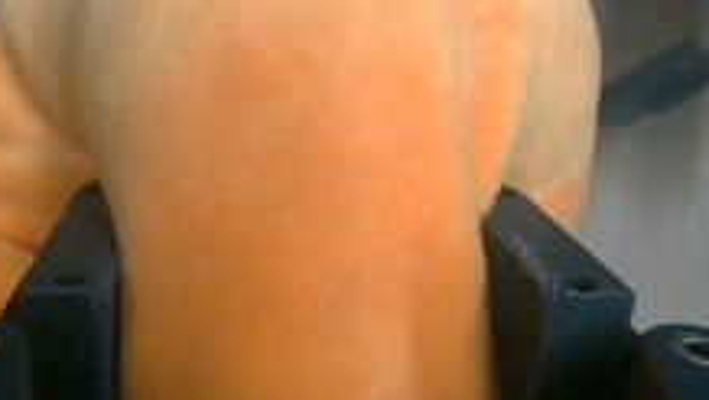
How much distance separates the camera from point (375, 128)? Write numbers in words.
Answer:
Eight centimetres.
depth of the orange plush toy at pixel (320, 141)
Write numbers in words.
Answer:
Eight centimetres.
Give me the range from the camera to point (479, 281). Write numbers in words.
Answer:
Eight centimetres.
What's the depth of point (313, 388) in this frame? Write numbers in words.
Answer:
Seven centimetres.
Along the viewing direction, how far away is point (99, 378)? Write numbers in words.
Answer:
Seven centimetres.
How far is the orange plush toy at pixel (320, 141) away from point (313, 388)? Write numbers in words.
Answer:
Three centimetres.
